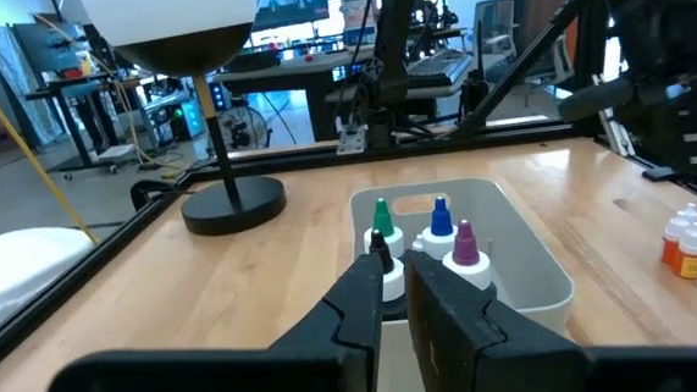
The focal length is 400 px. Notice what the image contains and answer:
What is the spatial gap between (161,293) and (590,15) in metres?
0.751

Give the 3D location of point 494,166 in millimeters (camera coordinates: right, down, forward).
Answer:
(238, -48, 638)

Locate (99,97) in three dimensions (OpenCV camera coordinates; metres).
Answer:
(-2.578, -1.024, 4.072)

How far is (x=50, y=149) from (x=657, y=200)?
18.856 feet

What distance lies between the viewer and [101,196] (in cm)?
330.4

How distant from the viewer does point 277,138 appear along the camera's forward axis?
338.5cm

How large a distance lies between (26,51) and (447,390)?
5202mm

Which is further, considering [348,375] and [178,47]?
[178,47]

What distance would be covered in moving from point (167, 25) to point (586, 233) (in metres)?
0.516

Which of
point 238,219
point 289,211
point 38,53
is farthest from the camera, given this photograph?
point 38,53

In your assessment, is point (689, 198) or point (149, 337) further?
point (689, 198)

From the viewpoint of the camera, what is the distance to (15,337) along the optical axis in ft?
1.272

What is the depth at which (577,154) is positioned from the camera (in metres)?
0.638

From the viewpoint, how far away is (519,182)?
22.45 inches

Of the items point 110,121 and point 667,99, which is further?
point 110,121

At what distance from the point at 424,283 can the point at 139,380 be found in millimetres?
60

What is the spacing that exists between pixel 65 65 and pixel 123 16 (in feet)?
14.709

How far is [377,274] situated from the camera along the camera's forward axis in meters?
0.089

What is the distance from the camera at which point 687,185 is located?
19.41 inches

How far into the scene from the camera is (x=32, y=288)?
3.372ft

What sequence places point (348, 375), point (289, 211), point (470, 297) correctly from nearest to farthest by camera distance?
point (348, 375) → point (470, 297) → point (289, 211)

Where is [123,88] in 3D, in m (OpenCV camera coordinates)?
(-2.296, -1.098, 4.021)

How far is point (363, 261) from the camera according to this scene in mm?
95
